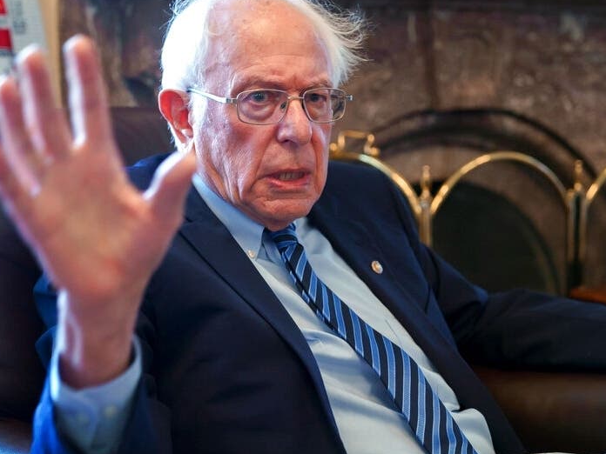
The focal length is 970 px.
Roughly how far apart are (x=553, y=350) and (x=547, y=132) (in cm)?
140

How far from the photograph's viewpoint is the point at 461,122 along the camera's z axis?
2676 millimetres

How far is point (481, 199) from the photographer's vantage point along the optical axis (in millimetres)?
2708

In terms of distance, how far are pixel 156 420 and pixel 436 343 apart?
541 mm

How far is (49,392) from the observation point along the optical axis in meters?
0.87

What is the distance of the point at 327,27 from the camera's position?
1425mm

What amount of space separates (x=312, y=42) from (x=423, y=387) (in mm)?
502

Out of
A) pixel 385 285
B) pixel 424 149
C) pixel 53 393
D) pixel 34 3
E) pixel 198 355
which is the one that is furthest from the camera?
pixel 424 149

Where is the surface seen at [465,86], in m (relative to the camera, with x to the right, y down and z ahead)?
(0.44, -0.38, 2.61)

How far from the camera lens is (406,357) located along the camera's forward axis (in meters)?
1.32

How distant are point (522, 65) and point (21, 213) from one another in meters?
2.18

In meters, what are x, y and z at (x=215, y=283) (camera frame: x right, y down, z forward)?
(-0.11, 0.07, 1.21)

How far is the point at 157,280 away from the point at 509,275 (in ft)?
5.66

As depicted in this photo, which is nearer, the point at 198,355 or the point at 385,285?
the point at 198,355

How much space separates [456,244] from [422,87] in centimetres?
44

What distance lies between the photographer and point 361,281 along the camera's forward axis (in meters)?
1.46

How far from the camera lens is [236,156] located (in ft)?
4.38

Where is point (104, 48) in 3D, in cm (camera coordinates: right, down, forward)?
(-45, -40, 221)

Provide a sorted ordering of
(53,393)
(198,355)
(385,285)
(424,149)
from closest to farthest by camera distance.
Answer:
(53,393) < (198,355) < (385,285) < (424,149)

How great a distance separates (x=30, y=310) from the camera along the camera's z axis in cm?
125

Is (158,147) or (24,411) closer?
(24,411)

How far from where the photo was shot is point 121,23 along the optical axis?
2234 millimetres

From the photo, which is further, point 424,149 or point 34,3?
point 424,149
